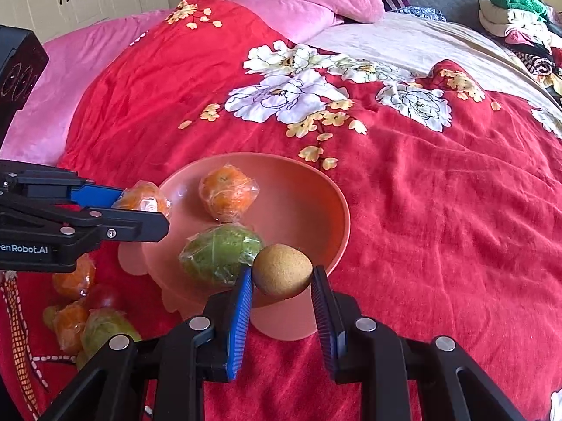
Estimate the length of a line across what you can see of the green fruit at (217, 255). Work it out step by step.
True size ≈ 4.0 cm
Endpoints: (203, 281), (237, 223)
Size in the image = sqrt((237 - 203)^2 + (281 - 223)^2) = 67 px
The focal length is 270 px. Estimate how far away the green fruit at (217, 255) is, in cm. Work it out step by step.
Depth = focal length * true size / size in the image = 270 * 4.0 / 67 = 16.1 cm
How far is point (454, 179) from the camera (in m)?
0.200
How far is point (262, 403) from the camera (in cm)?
11.7
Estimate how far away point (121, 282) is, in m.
0.175
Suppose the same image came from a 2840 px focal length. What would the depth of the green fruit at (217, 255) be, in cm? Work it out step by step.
Depth = focal length * true size / size in the image = 2840 * 4.0 / 67 = 169.6 cm
